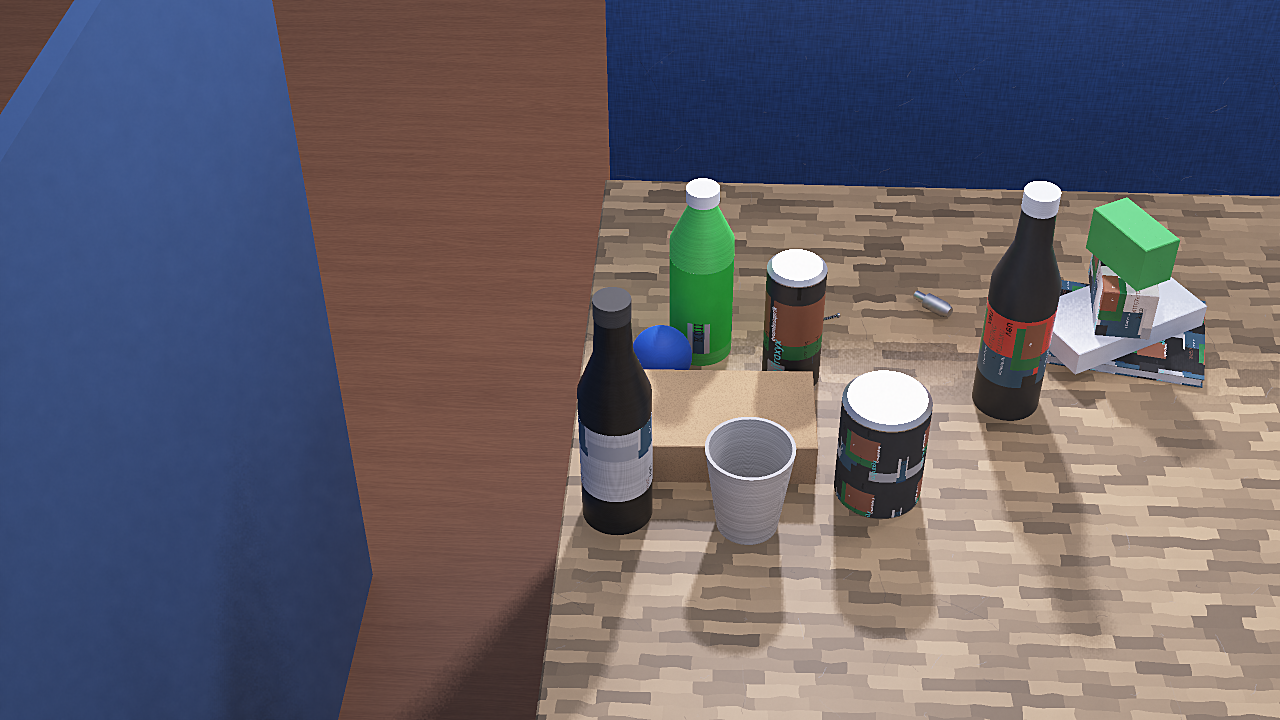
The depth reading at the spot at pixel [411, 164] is 2.99m.
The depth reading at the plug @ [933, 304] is 1.59m.
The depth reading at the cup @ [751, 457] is 1.38m.
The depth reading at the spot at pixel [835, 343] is 1.57m.
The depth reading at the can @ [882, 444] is 1.33m.
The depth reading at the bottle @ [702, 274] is 1.47m.
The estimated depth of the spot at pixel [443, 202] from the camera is 2.90m.
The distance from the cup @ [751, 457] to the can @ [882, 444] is 0.12m.
